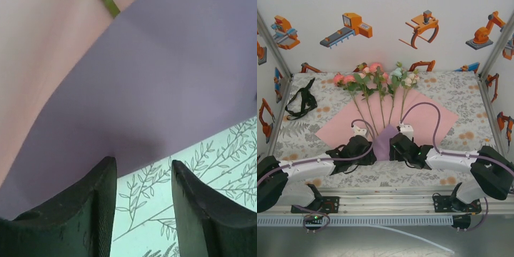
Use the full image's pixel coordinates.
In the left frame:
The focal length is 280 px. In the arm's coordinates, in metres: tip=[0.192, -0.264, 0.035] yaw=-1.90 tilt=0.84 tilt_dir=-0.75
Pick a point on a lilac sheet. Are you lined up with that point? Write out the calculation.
Lilac sheet: at (200, 64)
Going straight down, the gripper lands at: (128, 155)
Offset right in the image: about 0.041 m
Offset up in the image: about 0.054 m
Image right, in the arm's axes = (cos(yaw), sin(yaw)) = (cos(-1.90), sin(-1.90)) = (-0.323, -0.946)
Image up, in the arm's axes = (-sin(yaw), cos(yaw)) = (0.946, -0.323)
Move = offset right * image right + offset up * image up = 0.041 * (-0.323, -0.946) + 0.054 * (0.946, -0.323) = (0.038, -0.056) m
New position = tip + move = (0.192, -0.264) + (0.038, -0.056) = (0.230, -0.320) m
Length of the move = sqrt(0.038^2 + (-0.056)^2) = 0.068 m
Lined up (within 0.02 m)? 0.068 >= 0.02, so no
